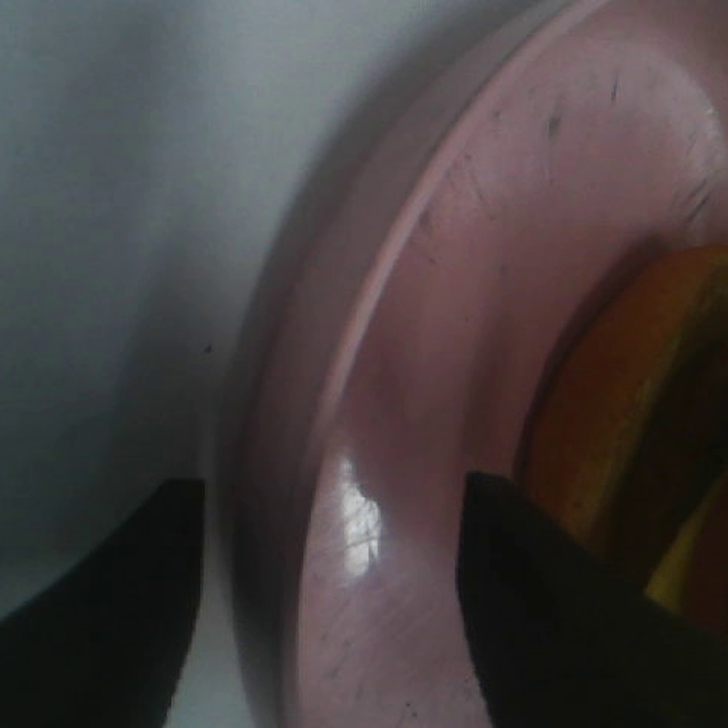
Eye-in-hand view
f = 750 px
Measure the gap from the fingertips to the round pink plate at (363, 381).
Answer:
2.5 centimetres
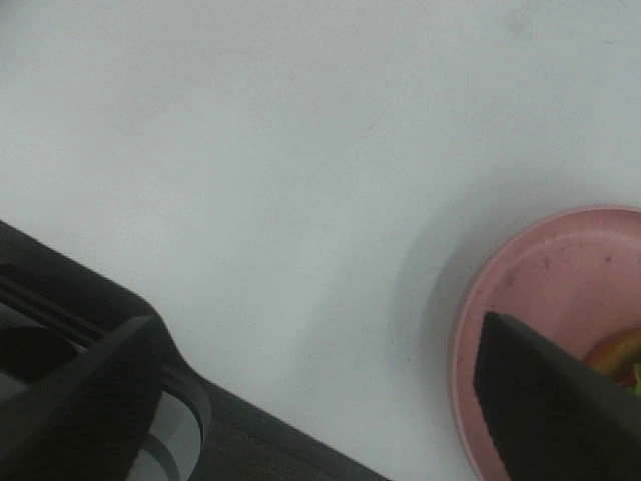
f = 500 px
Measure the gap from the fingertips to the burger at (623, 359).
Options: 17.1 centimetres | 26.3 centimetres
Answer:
26.3 centimetres
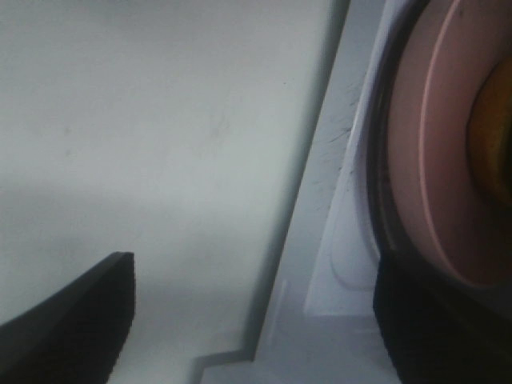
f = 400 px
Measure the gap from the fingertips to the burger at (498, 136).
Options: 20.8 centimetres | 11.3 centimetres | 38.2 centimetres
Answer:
20.8 centimetres
